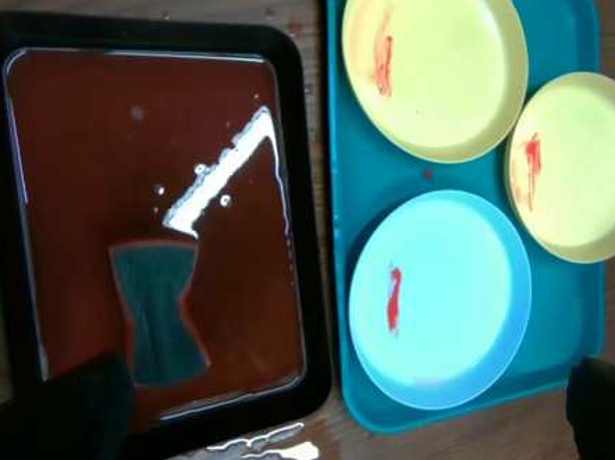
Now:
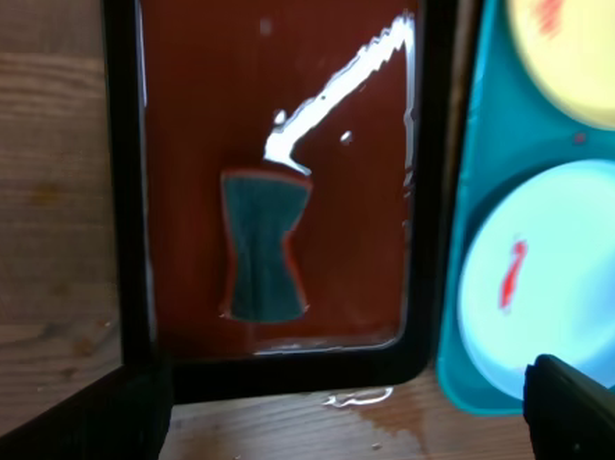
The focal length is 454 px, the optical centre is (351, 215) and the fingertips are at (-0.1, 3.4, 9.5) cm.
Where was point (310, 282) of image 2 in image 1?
[210, 337]
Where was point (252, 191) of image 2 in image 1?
[141, 259]
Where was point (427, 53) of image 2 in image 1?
[284, 120]
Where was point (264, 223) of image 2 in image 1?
[157, 287]
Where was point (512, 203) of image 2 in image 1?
[381, 235]
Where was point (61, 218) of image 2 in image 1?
out of view
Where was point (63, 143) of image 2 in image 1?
out of view
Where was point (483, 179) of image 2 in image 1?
[353, 220]
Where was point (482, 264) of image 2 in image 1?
[365, 294]
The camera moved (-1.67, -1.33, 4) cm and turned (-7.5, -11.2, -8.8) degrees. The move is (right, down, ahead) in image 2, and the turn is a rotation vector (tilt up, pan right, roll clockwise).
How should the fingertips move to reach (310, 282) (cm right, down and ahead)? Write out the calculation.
Match in image 1: (210, 337)
Lens distortion: small
Corrected for the turn = (210, 337) rotated by (7.5, 11.2, 8.8) degrees = (293, 257)
Disparity in y = 257 - 282 = -25 px
Pixels from centre = 257 - 215 = 42 px
Depth = (focal length * move down - pixels from centre * move ahead) / disparity = (454 * (-1.33) - 42 * 4) / (-25) = (-603.82 - 168) / (-25) = -771.82 / (-25) = 30.9 cm
Right of the camera = (x - centre x) * depth / focal length = (310 - 351) * 30.9 / 454 = -2.8 cm
Down from the camera = (y - centre y) * depth / focal length = (282 - 215) * 30.9 / 454 = 4.6 cm
Offset = (right, down, depth) - fingertips = (-2.8, 4.6, 30.9) - (-0.1, 3.4, 9.5) = (-2.7, 1.2, 21.4) cm
Between the fingers? no
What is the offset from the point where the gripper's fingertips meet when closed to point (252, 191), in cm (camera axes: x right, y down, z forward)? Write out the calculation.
Match in image 1: (141, 259)
Lens distortion: small
Corrected for the turn = (141, 259) rotated by (7.5, 11.2, 8.8) degrees = (241, 175)
Disparity in y = 175 - 191 = -16 px
Pixels from centre = 175 - 215 = -40 px
Depth = (focal length * move down - pixels from centre * move ahead) / disparity = (454 * (-1.33) - (-40) * 4) / (-16) = (-603.82 - (-160)) / (-16) = -443.82 / (-16) = 27.7 cm
Right of the camera = (x - centre x) * depth / focal length = (252 - 351) * 27.7 / 454 = -6.0 cm
Down from the camera = (y - centre y) * depth / focal length = (191 - 215) * 27.7 / 454 = -1.5 cm
Offset = (right, down, depth) - fingertips = (-6.0, -1.5, 27.7) - (-0.1, 3.4, 9.5) = (-5.9, -4.9, 18.2) cm
Between the fingers? no
